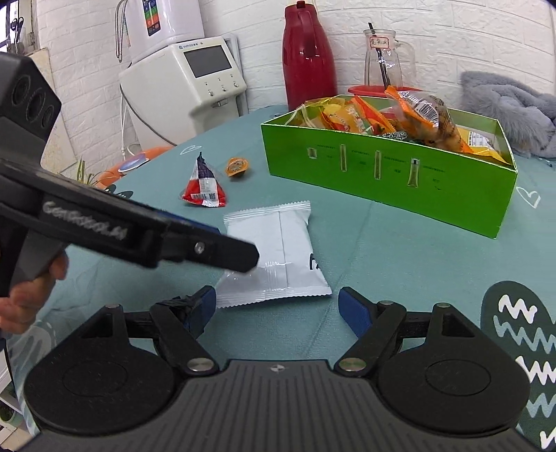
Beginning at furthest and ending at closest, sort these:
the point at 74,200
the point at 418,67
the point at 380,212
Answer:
the point at 418,67 > the point at 380,212 > the point at 74,200

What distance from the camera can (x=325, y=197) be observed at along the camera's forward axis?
0.896 ft

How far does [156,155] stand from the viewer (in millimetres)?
788

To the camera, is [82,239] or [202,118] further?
[202,118]

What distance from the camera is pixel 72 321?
174 millimetres

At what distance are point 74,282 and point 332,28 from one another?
781 millimetres

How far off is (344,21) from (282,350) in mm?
744

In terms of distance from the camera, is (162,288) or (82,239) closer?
(82,239)

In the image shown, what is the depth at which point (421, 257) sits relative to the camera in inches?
7.19

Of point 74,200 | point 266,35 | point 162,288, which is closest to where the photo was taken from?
point 74,200

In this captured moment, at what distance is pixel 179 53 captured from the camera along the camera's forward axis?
580 millimetres

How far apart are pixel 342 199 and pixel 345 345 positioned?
0.163 m

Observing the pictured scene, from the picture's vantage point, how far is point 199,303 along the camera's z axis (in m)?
0.104

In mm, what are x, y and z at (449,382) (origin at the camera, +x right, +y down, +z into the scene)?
(39, 36, 42)

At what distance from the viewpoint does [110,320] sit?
0.233ft

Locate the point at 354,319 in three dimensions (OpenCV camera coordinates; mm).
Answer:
(36, 44, 114)

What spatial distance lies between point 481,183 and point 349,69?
0.591m

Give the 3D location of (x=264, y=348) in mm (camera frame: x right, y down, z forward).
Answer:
(-8, 75, 147)

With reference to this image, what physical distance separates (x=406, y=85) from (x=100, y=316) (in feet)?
2.275

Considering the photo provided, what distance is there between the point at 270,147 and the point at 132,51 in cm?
83.4

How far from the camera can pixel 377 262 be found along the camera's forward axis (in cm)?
18.8

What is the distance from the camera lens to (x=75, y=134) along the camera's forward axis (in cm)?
74.7
